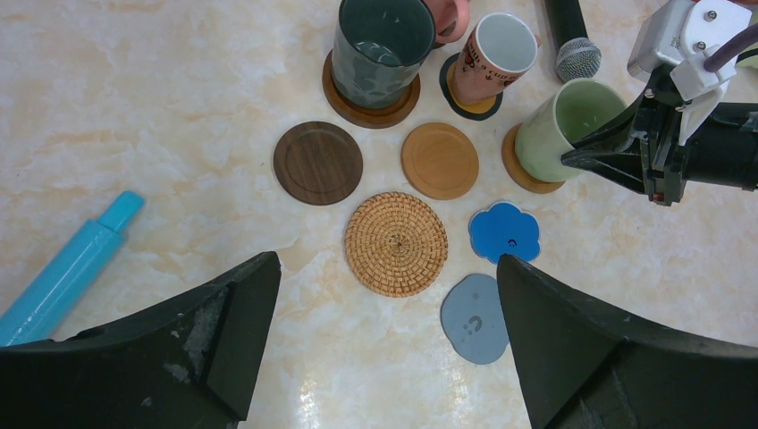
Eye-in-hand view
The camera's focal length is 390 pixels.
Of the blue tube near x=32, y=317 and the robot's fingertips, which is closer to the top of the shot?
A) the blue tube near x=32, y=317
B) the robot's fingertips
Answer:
B)
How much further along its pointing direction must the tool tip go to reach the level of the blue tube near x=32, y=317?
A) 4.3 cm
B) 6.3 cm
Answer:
A)
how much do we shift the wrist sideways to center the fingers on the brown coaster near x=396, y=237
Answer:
right 1.1 cm
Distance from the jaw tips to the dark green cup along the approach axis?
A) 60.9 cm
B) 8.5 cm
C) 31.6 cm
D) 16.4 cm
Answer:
C)
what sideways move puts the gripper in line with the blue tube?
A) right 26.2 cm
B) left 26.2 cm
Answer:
B)
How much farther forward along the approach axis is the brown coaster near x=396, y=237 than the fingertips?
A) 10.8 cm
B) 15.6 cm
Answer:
B)
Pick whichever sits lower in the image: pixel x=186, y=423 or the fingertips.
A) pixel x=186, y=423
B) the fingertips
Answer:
A)
